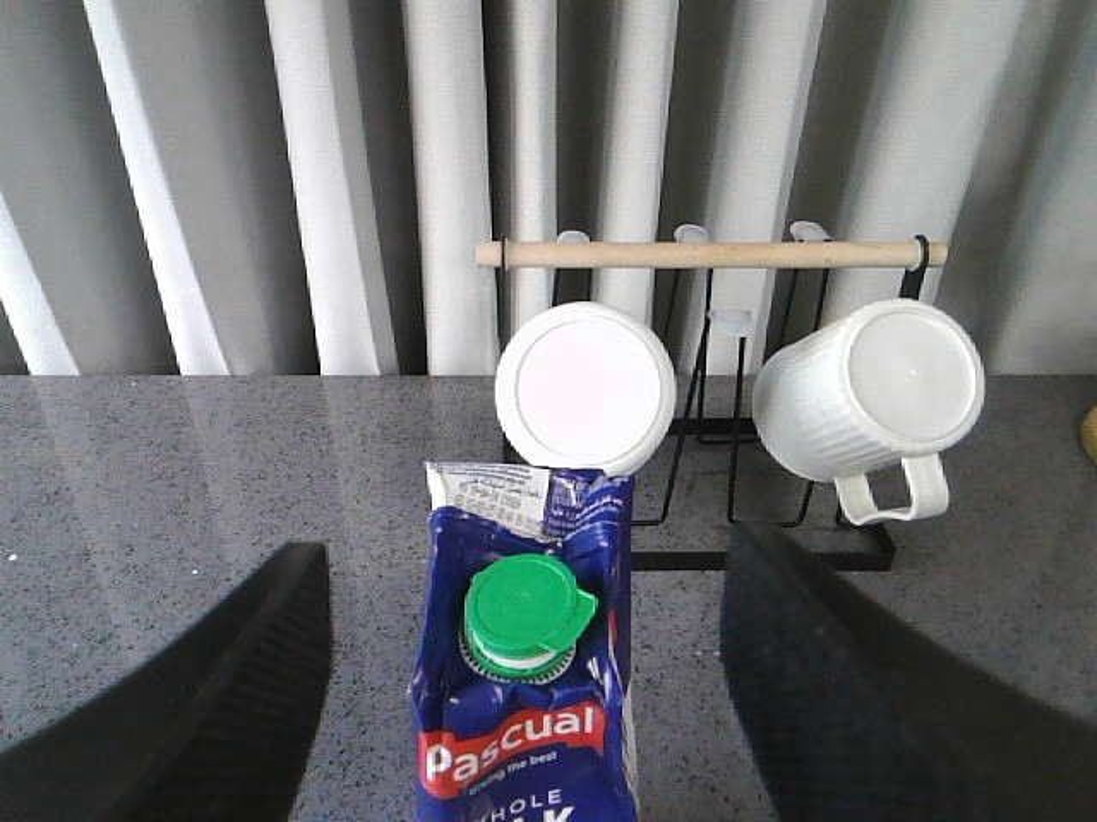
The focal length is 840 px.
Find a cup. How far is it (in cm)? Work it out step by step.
Location: (881, 389)
Edge pixels: (831, 323), (932, 516)
Size in pixels = sqrt((932 - 831)^2 + (516 - 323)^2) = 218 px
Real size: about 10.1 cm
Depth = focal length * real size / size in pixels = 840 * 10.1 / 218 = 38.9 cm
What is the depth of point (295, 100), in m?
0.529
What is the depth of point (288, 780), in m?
0.094
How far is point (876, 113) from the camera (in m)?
0.559
